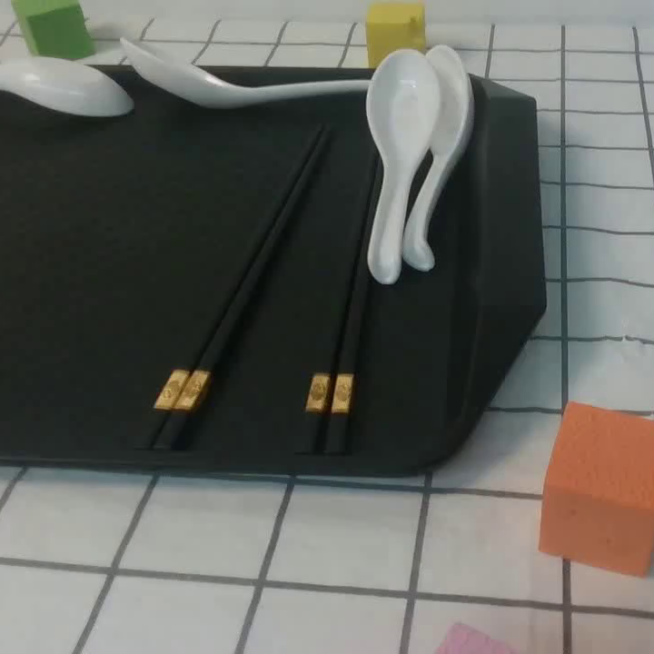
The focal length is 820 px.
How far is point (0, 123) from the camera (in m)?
0.48
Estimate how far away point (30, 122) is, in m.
0.48
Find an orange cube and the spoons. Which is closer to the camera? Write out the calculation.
Orange cube: at (606, 485), depth ≈ 24.3 cm
Spoons: at (396, 155), depth ≈ 42.0 cm
Depths: 24.3 < 42.0
Closer: orange cube
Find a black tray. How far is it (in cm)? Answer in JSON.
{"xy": [32, 272], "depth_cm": 37.9}
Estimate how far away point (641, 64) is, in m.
0.53
